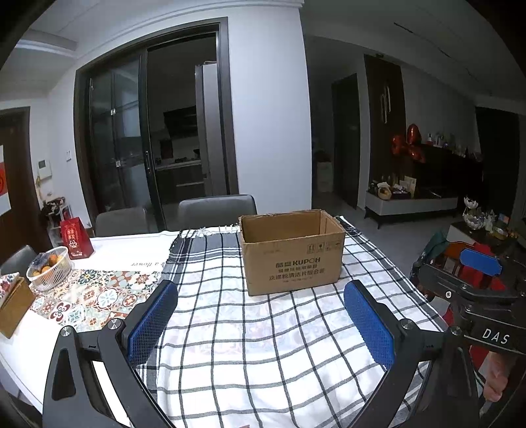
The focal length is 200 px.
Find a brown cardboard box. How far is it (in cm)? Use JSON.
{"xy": [291, 250], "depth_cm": 42.7}
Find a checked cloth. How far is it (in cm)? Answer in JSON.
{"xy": [232, 360], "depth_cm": 31.4}
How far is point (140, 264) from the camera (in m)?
0.619
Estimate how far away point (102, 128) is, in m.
1.312
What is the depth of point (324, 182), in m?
3.649
